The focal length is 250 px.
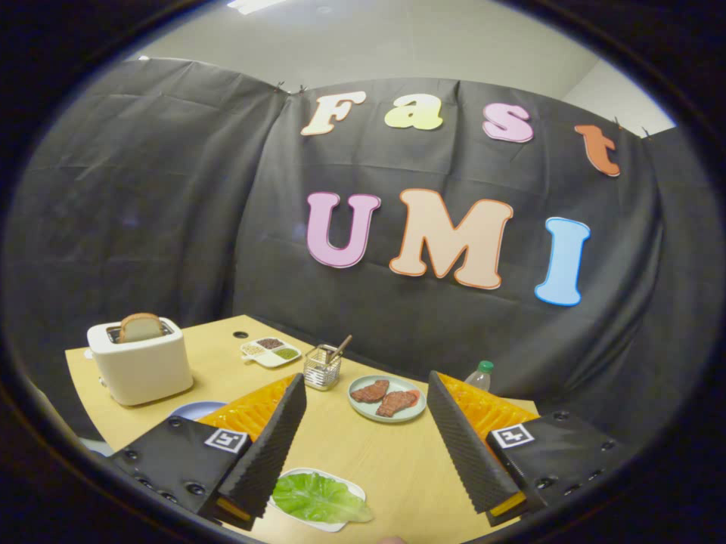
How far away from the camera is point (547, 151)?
0.542 meters

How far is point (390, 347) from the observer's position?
0.799 metres

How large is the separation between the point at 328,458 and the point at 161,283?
91.4 centimetres

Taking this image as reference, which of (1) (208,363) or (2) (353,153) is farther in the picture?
(2) (353,153)

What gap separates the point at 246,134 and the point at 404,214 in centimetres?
88.9

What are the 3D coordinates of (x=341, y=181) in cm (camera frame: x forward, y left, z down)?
(82.0, 7.7, -36.5)

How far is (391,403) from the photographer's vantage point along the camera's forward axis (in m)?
0.530

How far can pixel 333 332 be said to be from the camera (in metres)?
0.885

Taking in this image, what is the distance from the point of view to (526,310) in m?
0.616

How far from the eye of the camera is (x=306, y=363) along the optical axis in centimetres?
58.1

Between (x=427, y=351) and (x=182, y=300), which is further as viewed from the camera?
(x=182, y=300)

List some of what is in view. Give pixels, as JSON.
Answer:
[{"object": "bread slice", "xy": [141, 327]}, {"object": "toaster", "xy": [141, 367]}]

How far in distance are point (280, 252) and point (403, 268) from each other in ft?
1.635

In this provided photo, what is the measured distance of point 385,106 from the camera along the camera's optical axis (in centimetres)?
72.8

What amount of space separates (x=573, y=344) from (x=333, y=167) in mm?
1081

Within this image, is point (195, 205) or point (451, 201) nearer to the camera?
point (451, 201)

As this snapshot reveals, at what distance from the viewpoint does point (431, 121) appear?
674mm

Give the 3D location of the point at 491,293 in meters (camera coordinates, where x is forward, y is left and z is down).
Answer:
(0.659, -0.376, 0.070)
